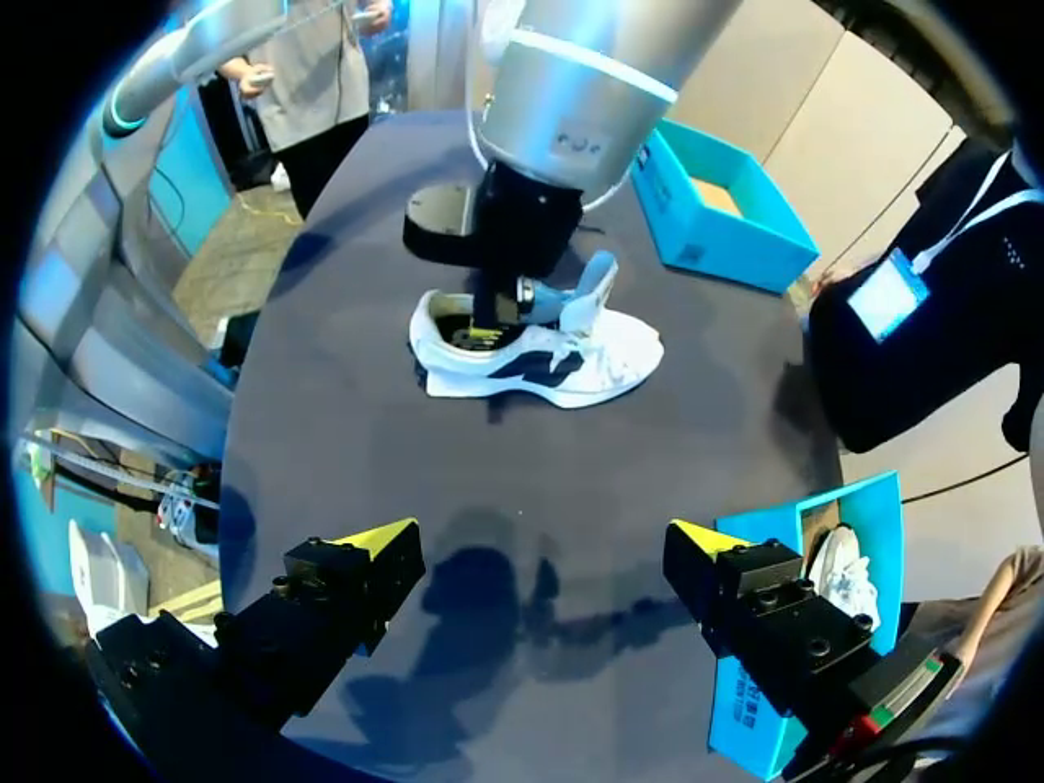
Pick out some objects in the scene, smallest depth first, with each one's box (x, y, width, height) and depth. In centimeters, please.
white sneaker: [409, 261, 255, 148], 36.1 cm
blue cardboard box: [633, 121, 186, 173], 39.7 cm

